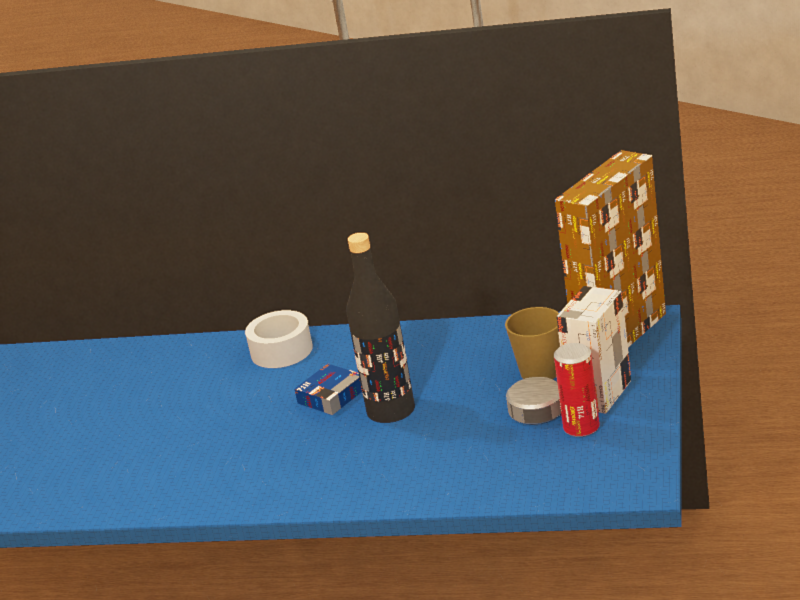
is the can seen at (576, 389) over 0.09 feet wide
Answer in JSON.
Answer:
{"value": true}
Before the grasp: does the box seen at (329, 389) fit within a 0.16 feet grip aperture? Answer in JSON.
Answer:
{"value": false}
